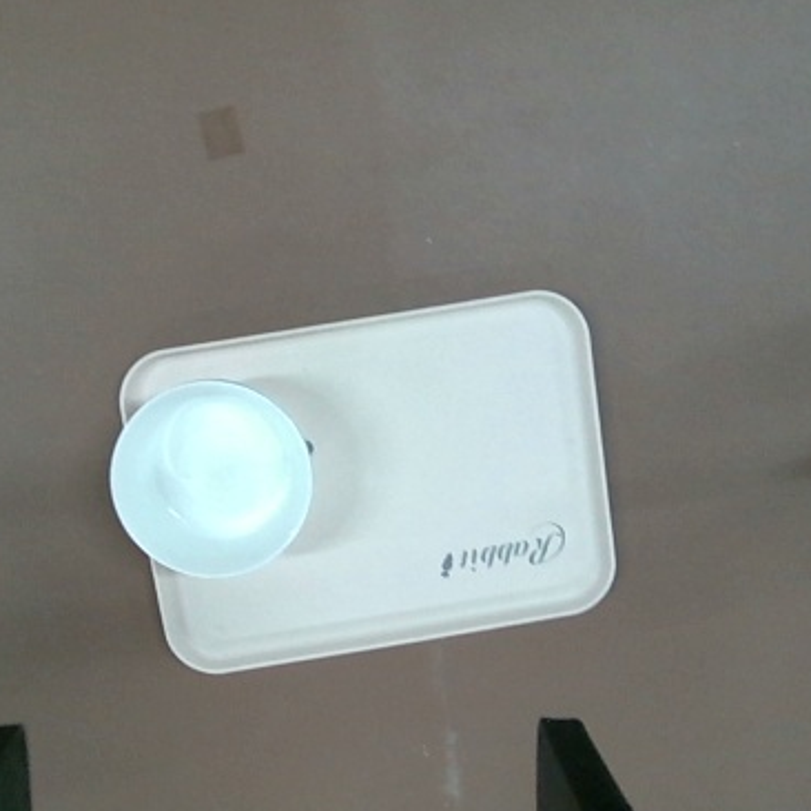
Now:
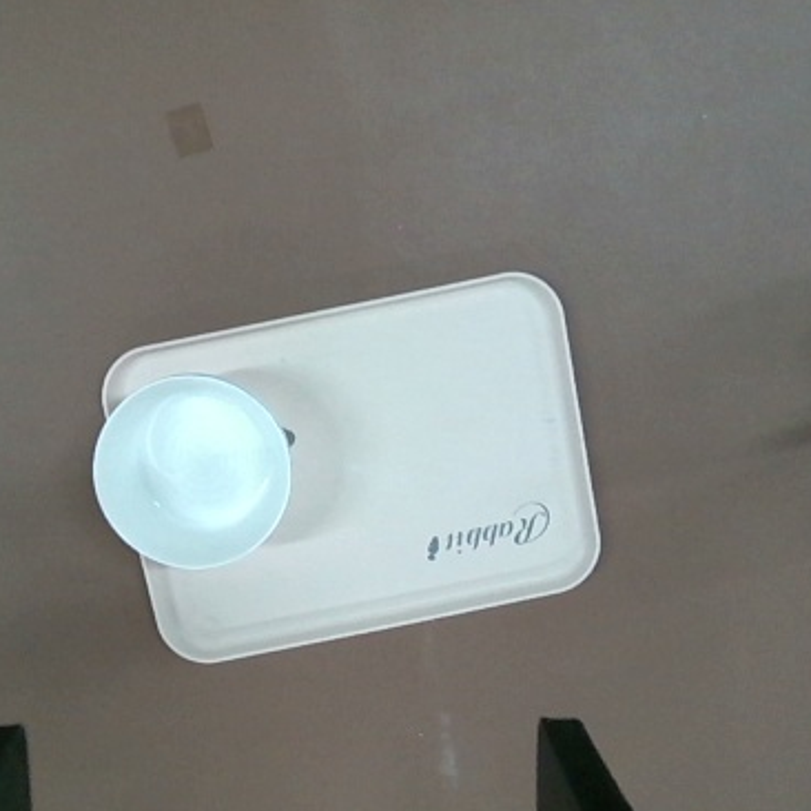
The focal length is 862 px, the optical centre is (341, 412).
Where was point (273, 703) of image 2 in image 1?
[278, 716]
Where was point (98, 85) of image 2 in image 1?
[131, 83]
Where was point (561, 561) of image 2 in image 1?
[575, 583]
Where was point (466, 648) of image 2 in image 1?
[476, 666]
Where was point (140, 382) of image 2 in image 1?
[161, 385]
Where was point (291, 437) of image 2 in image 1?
[310, 448]
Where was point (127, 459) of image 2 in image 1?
[144, 464]
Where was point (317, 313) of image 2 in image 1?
[342, 323]
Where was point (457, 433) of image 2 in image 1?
[477, 449]
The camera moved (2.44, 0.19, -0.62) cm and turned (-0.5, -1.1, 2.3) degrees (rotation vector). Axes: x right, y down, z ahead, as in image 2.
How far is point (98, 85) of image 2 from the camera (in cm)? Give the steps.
Same point in image 1: (131, 83)
Lens distortion: small
Corrected for the turn = (131, 83) rotated by (0.5, 1.1, -2.3) degrees = (135, 84)
Disparity in x = 135 − 98 = 37 px
Pixels from centre = 135 − 341 = -206 px
Depth = (focal length × move right − pixels from centre × move ahead) ÷ disparity = (862 × 2.44 − (-206) × (-0.62)) ÷ 37 = (2103.28 − 127.72) ÷ 37 = 1975.56 ÷ 37 = 53.4 cm
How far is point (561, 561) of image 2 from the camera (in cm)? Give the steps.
Same point in image 1: (575, 583)
Lens distortion: small
Corrected for the turn = (575, 583) rotated by (0.5, 1.1, -2.3) degrees = (599, 566)
Disparity in x = 599 − 561 = 38 px
Pixels from centre = 599 − 341 = 258 px
Depth = (focal length × move right − pixels from centre × move ahead) ÷ disparity = (862 × 2.44 − 258 × (-0.62)) ÷ 38 = (2103.28 − (-159.96)) ÷ 38 = 2263.24 ÷ 38 = 59.6 cm
